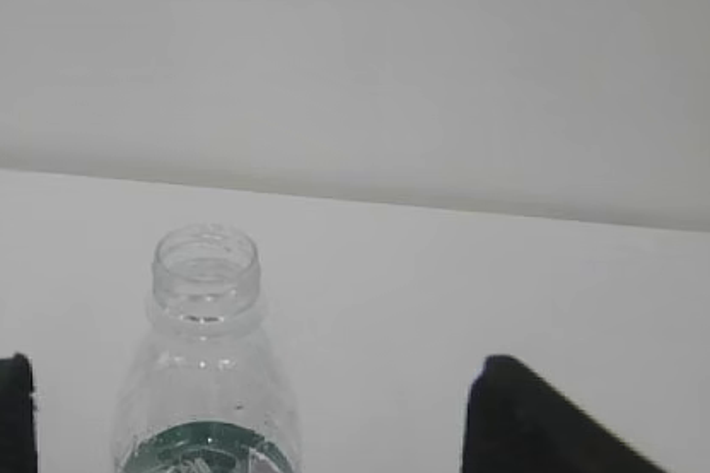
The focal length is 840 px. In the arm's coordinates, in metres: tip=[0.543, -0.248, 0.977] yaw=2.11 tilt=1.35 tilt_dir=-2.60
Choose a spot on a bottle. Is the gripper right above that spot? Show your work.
Bottle: at (207, 432)
Where the gripper would land: below the picture
Gap right in the picture: about -0.007 m
Gap up in the picture: about 0.076 m
Picture right, in the arm's axes = (cos(yaw), sin(yaw)) = (cos(2.11), sin(2.11)) = (-0.513, 0.858)
Picture up, in the arm's axes = (-sin(yaw), cos(yaw)) = (-0.858, -0.513)
Move = gap right * picture right + gap up * picture up = -0.007 * (-0.513, 0.858) + 0.076 * (-0.858, -0.513) = (-0.062, -0.045) m
Target = tip + move = (0.543, -0.248) + (-0.062, -0.045) = (0.481, -0.293) m
Distance to move = sqrt((-0.062)^2 + (-0.045)^2) = 0.077 m
Lined up (within 0.02 m)? 0.077 >= 0.02, so no
